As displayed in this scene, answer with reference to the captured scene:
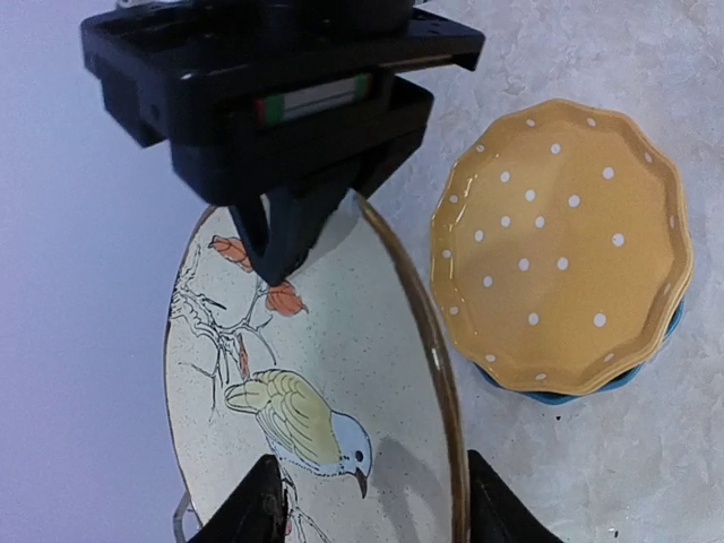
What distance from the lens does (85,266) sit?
0.384m

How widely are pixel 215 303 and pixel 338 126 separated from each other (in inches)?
4.57

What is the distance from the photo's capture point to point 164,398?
0.483 meters

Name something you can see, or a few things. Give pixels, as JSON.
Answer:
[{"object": "bird plate", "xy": [306, 396]}]

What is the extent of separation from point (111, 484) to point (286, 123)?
0.621 m

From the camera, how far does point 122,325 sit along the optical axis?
1.403 feet

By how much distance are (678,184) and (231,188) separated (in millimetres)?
223

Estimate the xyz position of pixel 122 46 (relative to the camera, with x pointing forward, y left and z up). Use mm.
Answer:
(64, 50, 47)

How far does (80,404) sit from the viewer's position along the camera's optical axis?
15.99 inches

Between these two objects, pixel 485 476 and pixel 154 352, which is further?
pixel 154 352

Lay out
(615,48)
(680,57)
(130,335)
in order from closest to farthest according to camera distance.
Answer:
(680,57)
(615,48)
(130,335)

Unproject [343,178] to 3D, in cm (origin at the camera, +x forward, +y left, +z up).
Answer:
(10.5, 0.5, 2.5)

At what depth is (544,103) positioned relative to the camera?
240 mm

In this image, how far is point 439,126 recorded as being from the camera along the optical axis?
412 mm

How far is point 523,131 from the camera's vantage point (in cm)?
26.2

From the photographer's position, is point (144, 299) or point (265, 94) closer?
point (265, 94)

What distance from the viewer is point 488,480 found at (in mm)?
76

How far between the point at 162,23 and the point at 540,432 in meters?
0.310
